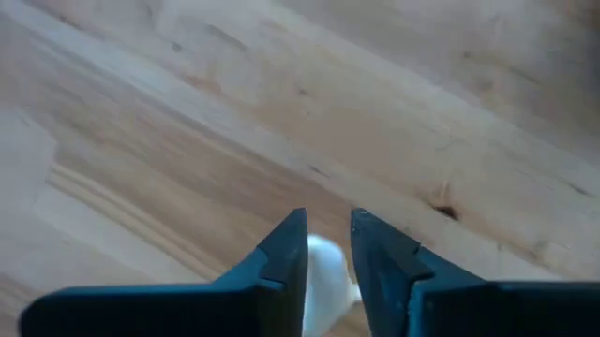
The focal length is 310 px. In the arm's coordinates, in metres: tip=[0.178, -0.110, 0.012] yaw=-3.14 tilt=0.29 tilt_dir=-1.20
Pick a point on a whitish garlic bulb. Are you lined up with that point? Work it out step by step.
Whitish garlic bulb: at (324, 270)
Going straight down, the gripper lands at: (335, 207)
Gap right in the image ≈ -0.004 m
Gap up in the image ≈ -0.026 m
Image right, in the arm's axes = (cos(yaw), sin(yaw)) = (cos(-3.14), sin(-3.14)) = (-1.000, -0.002)
Image up, in the arm's axes = (-sin(yaw), cos(yaw)) = (0.002, -1.000)
Move = gap right × image right + gap up × image up = -0.004 × (-1.000, -0.002) + (-0.026) × (0.002, -1.000) = (0.004, 0.026) m
Target = tip + move = (0.178, -0.110) + (0.004, 0.026) = (0.182, -0.084) m
Distance to move = √(0.004² + 0.026²) = 0.026 m
Lined up (within 0.02 m)? 0.026 ≥ 0.02, so no
